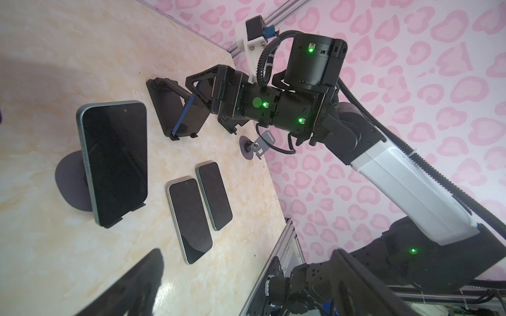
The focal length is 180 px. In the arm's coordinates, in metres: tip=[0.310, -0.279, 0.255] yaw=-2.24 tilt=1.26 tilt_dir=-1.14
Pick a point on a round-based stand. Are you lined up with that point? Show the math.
Round-based stand: pixel (69, 172)
Going straight down, the gripper lands at: (78, 268)
Gap right in the picture ≈ -0.050 m
Gap up in the picture ≈ 0.101 m
Picture right, in the arm's axes = (cos(yaw), sin(yaw)) = (cos(-2.24), sin(-2.24)) = (-0.620, -0.784)
Picture up, in the arm's axes = (-sin(yaw), cos(yaw)) = (0.784, -0.620)
Move = gap right × picture right + gap up × picture up = -0.050 × (-0.620, -0.784) + 0.101 × (0.784, -0.620) = (0.110, -0.023) m
Goal = tip + move = (0.310, -0.279) + (0.110, -0.023) = (0.420, -0.302) m
Distance to move = √(0.110² + (-0.023)²) = 0.112 m
Lined up (within 0.02 m)? 0.112 ≥ 0.02, so no
